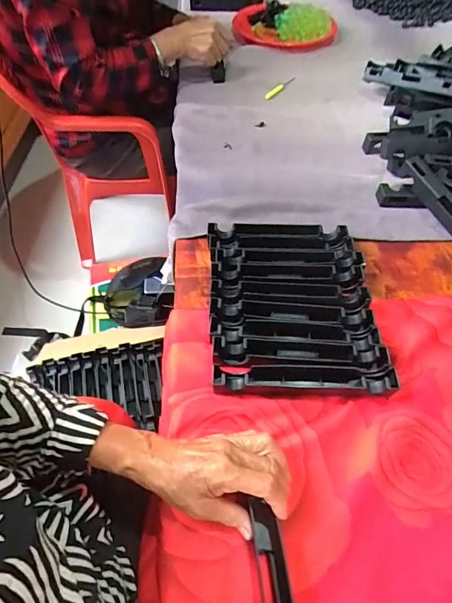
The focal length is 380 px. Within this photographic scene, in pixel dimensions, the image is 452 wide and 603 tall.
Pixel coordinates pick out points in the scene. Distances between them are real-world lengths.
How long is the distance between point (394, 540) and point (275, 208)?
1.436 ft

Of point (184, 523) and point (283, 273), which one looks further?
point (283, 273)

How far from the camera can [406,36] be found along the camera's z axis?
3.227 feet

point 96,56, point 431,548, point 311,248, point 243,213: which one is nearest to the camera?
point 431,548

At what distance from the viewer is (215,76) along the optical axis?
2.678ft

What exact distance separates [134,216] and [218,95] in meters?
0.704

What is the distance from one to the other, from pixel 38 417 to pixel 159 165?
2.299 ft

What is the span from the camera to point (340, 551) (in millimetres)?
339

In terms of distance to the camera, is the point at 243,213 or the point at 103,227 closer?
the point at 243,213

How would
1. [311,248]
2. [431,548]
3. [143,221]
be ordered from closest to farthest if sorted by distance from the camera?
[431,548] → [311,248] → [143,221]

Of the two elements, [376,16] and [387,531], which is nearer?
[387,531]

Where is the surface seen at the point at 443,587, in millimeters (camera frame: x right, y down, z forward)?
(185, 243, 325)

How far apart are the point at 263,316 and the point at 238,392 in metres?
0.094

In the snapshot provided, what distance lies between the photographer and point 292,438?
39.6 cm

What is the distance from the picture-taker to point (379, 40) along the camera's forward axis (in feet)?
3.075

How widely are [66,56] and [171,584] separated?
2.772 ft

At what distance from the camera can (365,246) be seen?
547mm

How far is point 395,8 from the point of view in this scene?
41.41 inches

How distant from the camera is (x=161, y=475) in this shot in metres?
0.328

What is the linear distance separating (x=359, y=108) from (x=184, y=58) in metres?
0.412

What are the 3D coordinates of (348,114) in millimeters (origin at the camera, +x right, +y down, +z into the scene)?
(241, -369, 744)

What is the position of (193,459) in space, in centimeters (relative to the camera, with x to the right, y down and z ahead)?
(-2.9, 13.7, 33.0)

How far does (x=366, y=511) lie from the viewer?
35.7cm
